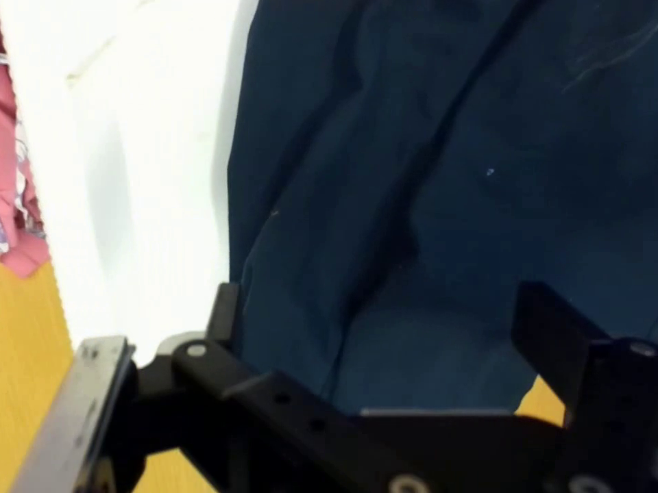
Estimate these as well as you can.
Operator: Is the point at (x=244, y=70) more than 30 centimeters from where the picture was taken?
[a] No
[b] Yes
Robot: a
